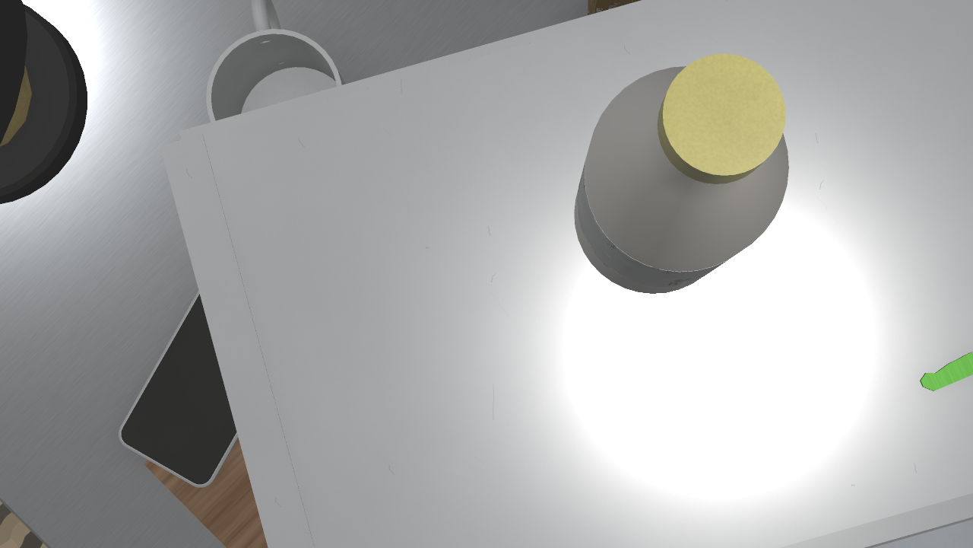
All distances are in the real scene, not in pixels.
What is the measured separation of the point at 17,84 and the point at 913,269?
58.7cm

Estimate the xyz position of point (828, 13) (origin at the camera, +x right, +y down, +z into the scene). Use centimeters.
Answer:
(13.0, -9.9, 65.4)

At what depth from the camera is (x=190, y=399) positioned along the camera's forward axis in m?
1.113

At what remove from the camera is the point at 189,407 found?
1.113 m

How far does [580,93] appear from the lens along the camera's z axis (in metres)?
0.654

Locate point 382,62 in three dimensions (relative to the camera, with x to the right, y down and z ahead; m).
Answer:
(-0.069, -0.139, 1.135)

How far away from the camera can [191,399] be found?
1113 millimetres

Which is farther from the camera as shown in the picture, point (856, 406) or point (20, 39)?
point (20, 39)

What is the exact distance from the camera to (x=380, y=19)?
113.7 cm

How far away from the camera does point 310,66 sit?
1.123m

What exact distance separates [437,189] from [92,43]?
558mm

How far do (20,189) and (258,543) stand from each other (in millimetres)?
275

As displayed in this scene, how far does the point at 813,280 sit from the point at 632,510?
110mm

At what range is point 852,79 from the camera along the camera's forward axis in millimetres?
652

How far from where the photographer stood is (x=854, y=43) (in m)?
0.653

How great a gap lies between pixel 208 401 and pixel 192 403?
1.0cm

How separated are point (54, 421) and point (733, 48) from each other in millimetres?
628

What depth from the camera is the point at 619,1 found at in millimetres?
986

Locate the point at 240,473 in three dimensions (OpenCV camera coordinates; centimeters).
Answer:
(-16.0, 13.0, 111.8)
